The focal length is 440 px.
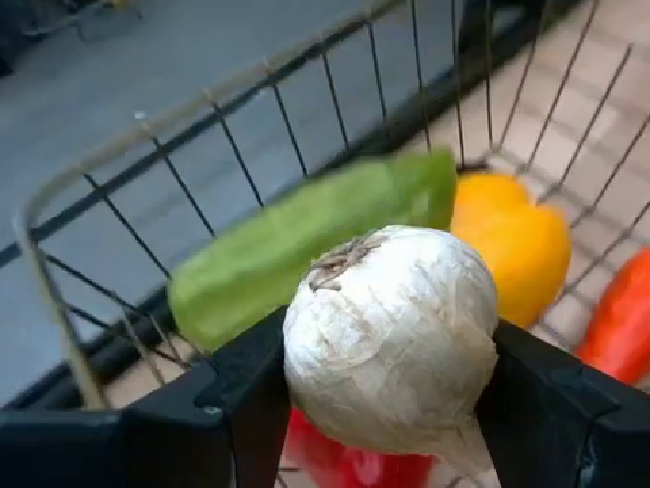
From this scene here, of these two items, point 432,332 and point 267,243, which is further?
point 267,243

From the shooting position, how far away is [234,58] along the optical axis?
5.909 ft

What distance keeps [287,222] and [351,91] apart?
1.533 m

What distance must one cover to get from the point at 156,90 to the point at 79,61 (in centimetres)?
49.5

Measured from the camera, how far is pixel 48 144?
164.7 centimetres

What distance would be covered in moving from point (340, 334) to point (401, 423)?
0.75 inches

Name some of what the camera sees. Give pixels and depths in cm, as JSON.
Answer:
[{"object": "garlic", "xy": [392, 340], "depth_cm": 7.4}]

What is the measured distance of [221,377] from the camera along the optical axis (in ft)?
0.227

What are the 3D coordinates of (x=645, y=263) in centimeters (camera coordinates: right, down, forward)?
(17.0, 1.0, 22.3)

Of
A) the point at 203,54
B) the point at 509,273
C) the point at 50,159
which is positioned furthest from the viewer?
the point at 203,54

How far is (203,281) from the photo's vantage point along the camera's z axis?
16.4cm

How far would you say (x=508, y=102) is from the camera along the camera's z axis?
35.0 centimetres

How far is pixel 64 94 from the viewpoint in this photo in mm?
1817

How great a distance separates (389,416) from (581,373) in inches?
1.28

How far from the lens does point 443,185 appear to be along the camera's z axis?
0.174 meters

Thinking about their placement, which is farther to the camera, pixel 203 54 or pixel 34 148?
pixel 203 54

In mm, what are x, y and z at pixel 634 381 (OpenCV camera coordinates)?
(148, 66, 201)

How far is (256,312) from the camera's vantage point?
0.501 ft
